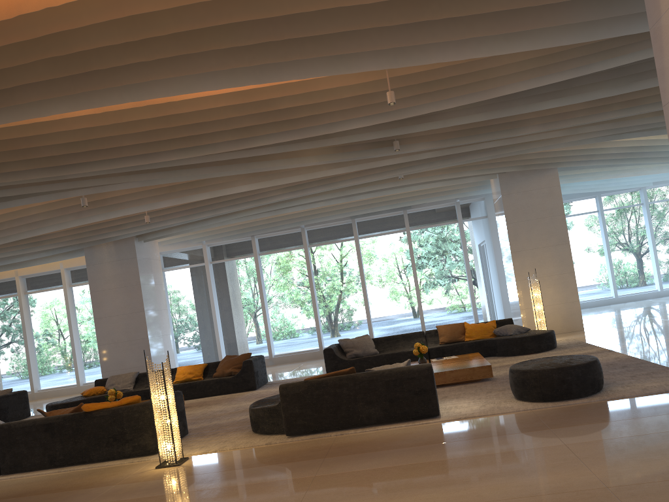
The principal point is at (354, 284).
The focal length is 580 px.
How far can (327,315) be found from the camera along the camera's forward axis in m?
15.6

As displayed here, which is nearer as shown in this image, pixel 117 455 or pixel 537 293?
pixel 117 455

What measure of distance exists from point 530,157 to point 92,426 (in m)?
9.38

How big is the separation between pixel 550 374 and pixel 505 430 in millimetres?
1056

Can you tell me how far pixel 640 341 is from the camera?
9393mm

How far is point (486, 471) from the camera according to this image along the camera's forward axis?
4170 mm

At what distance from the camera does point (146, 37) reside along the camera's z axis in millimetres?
4751

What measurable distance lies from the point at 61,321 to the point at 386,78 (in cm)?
1336

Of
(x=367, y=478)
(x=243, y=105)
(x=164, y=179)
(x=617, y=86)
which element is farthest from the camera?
(x=164, y=179)

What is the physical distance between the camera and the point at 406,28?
529 cm

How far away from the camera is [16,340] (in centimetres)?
1650

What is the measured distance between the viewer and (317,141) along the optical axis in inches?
310

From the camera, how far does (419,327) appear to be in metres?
15.3

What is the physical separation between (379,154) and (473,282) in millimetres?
7191

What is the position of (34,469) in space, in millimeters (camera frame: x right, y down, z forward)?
(-3611, 2087, 6532)

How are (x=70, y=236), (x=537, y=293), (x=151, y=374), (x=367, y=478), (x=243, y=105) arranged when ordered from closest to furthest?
(x=367, y=478)
(x=151, y=374)
(x=243, y=105)
(x=537, y=293)
(x=70, y=236)

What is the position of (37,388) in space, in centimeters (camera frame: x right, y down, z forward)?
(-894, 294, 1634)

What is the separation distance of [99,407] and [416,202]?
31.9 ft

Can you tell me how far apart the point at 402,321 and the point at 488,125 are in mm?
7477

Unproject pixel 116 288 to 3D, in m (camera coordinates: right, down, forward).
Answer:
(-5.51, 0.10, 13.41)

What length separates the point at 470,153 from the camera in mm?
10135

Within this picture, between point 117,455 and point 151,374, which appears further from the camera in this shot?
point 117,455

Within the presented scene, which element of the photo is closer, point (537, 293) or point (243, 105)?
point (243, 105)
